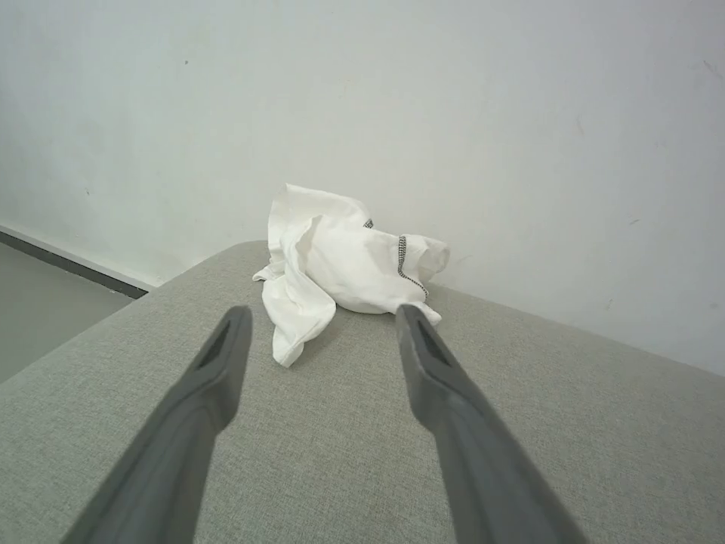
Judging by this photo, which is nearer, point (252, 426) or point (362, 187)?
point (252, 426)

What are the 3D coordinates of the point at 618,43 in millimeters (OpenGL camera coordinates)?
(310, 277, -446)

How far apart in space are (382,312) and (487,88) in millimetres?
358

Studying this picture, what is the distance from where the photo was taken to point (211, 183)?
0.73 m

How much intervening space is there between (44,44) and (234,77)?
501 millimetres

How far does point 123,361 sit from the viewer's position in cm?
29.5

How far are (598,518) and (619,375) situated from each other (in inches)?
7.28

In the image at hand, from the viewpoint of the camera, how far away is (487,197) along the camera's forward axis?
57.8 cm

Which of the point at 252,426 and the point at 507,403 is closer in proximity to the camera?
the point at 252,426

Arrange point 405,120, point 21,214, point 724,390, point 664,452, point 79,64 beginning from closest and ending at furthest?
point 664,452
point 724,390
point 405,120
point 79,64
point 21,214

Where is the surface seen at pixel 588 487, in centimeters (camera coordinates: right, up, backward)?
(14.9, -14.3, -25.1)

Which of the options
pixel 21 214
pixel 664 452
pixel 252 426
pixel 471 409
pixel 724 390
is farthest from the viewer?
pixel 21 214

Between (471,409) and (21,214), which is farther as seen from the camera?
(21,214)

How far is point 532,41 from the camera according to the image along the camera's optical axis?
47.2 cm

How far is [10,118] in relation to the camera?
84.1 centimetres

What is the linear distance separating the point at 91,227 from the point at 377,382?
975 mm

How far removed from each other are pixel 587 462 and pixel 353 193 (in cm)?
49.4

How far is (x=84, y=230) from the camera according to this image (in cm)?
92.8

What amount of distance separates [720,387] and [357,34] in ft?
2.04

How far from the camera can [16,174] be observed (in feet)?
3.05

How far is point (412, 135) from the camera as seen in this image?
570mm

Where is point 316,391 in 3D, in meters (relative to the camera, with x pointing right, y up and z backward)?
(-0.036, -0.093, -0.290)

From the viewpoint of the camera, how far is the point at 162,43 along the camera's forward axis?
2.069ft
